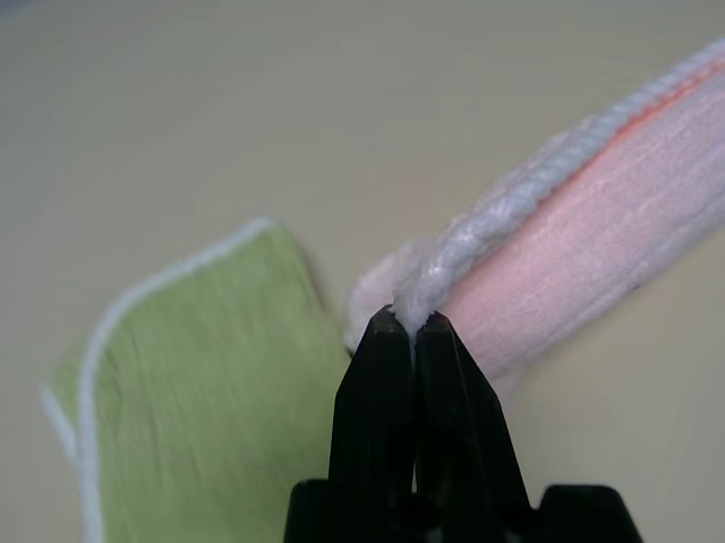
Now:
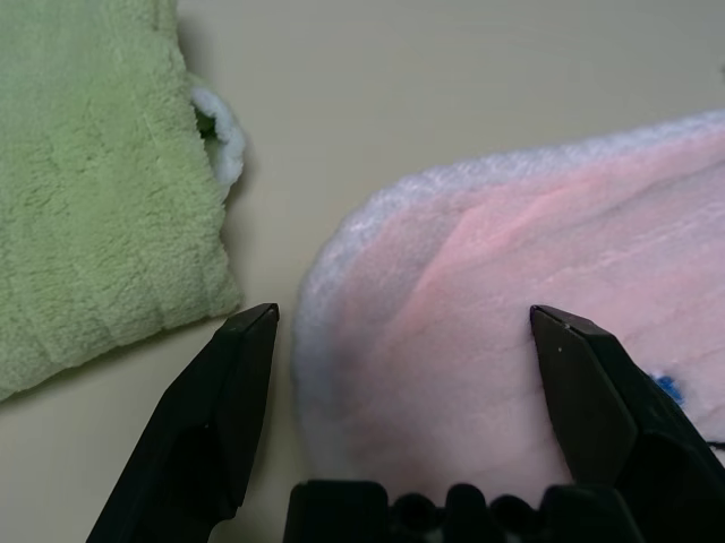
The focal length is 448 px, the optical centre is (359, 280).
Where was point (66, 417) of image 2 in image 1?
out of view
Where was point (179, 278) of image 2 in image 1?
hidden
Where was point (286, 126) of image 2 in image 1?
hidden
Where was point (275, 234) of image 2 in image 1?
hidden
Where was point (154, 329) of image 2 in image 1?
hidden
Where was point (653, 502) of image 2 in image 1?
on the gripper
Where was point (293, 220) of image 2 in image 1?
hidden
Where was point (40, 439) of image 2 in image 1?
out of view
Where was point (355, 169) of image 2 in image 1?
hidden
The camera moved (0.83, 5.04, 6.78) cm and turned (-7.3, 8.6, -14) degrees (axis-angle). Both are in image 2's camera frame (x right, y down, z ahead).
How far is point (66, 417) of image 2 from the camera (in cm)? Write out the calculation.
Same point in image 1: out of view, so can't triangulate
Estimated depth ~ 12.0 cm
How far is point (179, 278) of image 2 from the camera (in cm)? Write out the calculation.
Same point in image 1: hidden, so can't triangulate
Estimated depth ~ 11.5 cm
